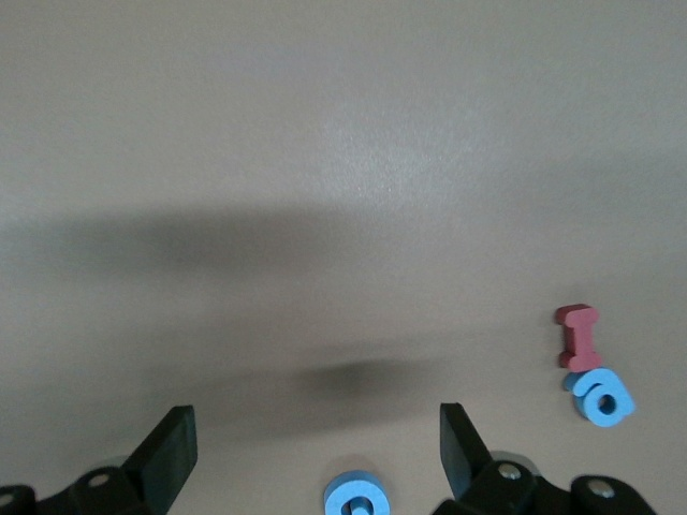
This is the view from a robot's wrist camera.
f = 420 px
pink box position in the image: not in frame
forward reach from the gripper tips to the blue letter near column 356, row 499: 39 millimeters
